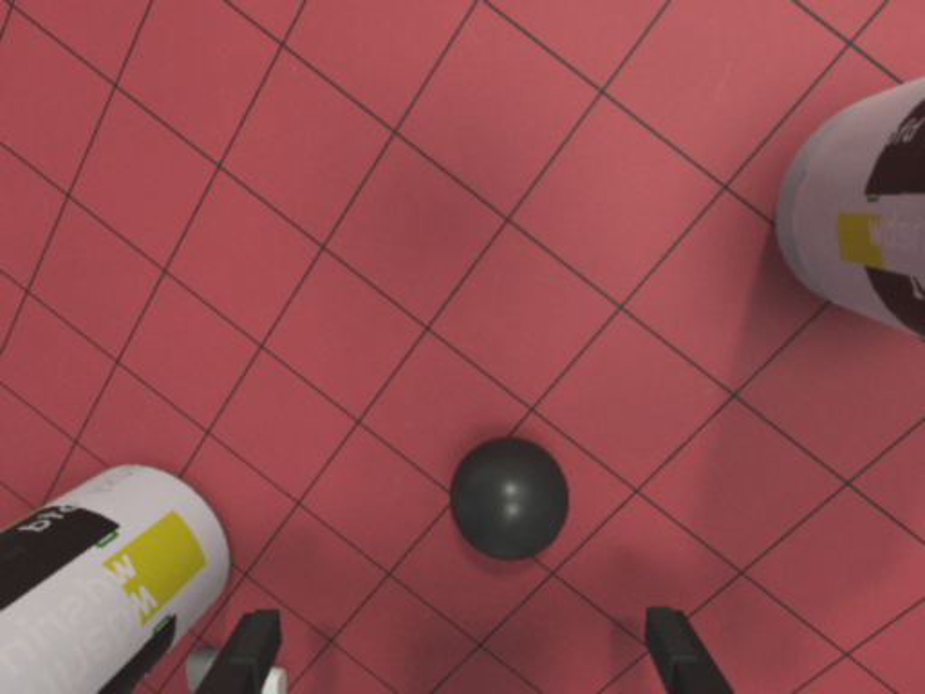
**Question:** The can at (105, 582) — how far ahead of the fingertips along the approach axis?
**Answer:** 1.8 centimetres

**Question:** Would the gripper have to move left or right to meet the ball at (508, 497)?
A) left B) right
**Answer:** B) right

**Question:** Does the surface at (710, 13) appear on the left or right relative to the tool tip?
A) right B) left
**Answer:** A) right

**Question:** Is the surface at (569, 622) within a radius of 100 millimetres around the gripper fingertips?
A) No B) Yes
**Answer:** B) Yes

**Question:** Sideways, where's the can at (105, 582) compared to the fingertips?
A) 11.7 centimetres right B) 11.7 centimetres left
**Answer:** B) 11.7 centimetres left

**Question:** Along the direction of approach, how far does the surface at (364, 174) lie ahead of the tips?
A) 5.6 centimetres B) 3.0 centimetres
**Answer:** A) 5.6 centimetres

